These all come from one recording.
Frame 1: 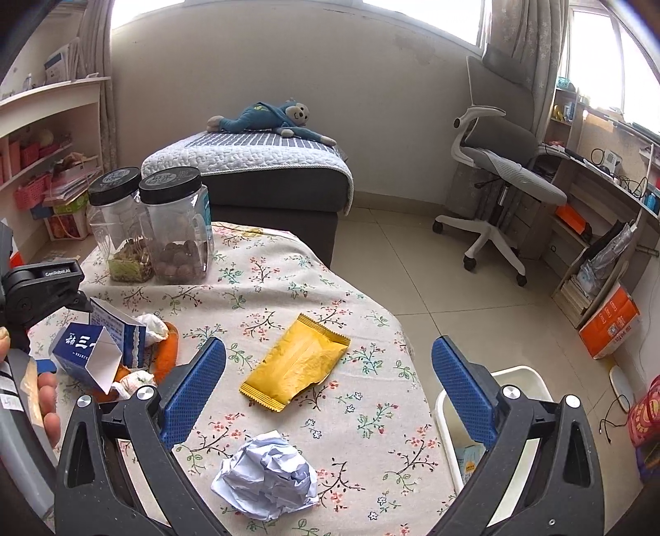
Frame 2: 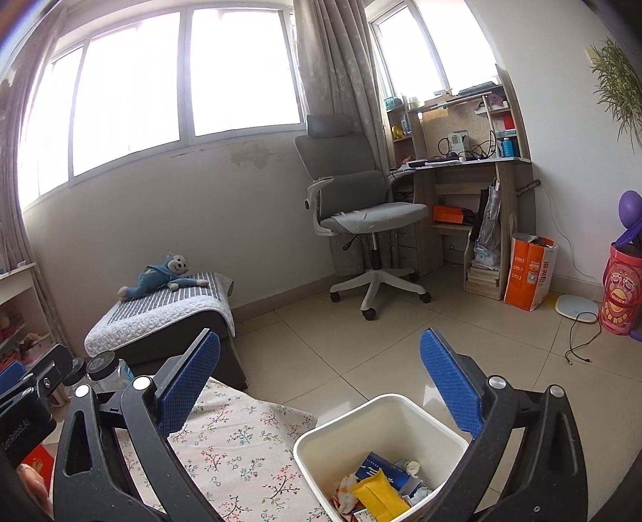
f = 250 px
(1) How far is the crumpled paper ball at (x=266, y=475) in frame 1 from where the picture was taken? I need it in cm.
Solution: 13.0
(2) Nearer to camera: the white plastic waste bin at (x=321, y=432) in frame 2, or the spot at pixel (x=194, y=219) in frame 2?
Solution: white plastic waste bin at (x=321, y=432) in frame 2
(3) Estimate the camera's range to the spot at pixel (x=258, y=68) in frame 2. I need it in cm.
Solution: 120.3
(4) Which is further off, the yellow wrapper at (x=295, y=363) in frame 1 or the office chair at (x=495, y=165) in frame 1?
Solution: office chair
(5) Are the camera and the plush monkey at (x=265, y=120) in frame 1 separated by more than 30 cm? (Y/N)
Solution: Y
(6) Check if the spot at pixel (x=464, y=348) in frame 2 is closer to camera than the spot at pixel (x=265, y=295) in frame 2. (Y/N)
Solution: Y
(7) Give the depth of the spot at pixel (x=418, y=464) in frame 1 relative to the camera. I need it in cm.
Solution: 18.9
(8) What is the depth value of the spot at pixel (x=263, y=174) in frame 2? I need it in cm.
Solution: 133.1
